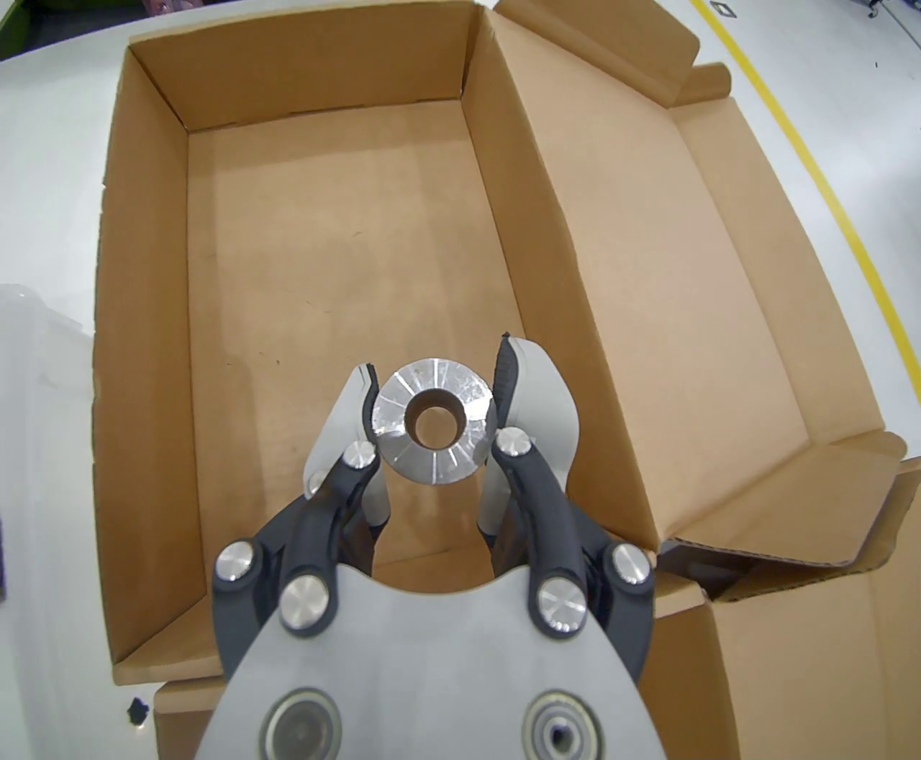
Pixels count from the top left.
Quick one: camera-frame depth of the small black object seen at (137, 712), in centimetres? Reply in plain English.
The photo places the small black object seen at (137, 712) at a depth of 15.9 cm.

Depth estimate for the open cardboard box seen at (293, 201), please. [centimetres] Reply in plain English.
The camera is separated from the open cardboard box seen at (293, 201) by 23.0 cm.

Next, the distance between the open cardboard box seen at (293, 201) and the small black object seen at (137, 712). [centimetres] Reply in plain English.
The segment joining the open cardboard box seen at (293, 201) and the small black object seen at (137, 712) has a length of 31.3 cm.

